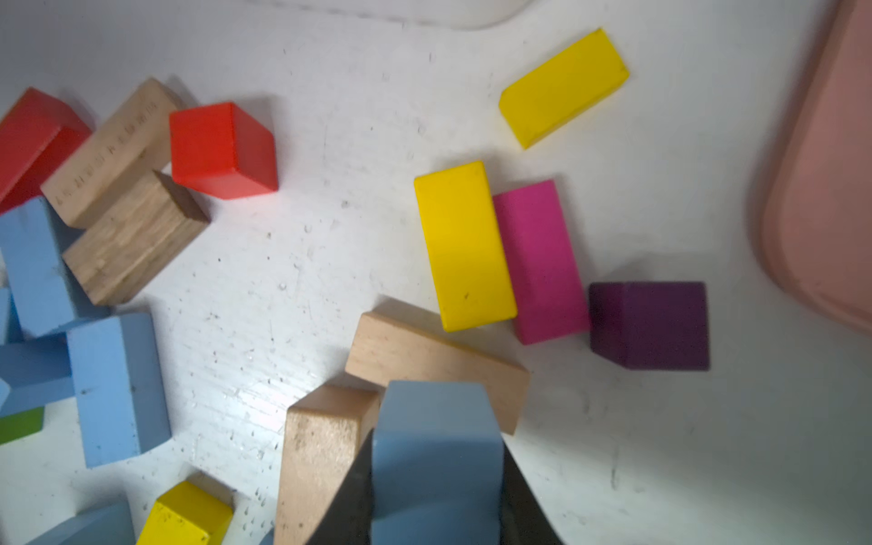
Prompt: In a mirror-image copy of this picture, where would the yellow bar at [455, 203] be relative to the blue block at [113, 347]: right or left?
Response: left

Prompt: If a torch held at the camera lights two identical objects, which ends up lit more weakly, the blue cube at [437, 439] or the yellow bar at [455, 203]?
Response: the yellow bar

Prompt: In a right-to-left scan of the image, is the blue block at [113, 347] met before or after the midpoint?
Response: after

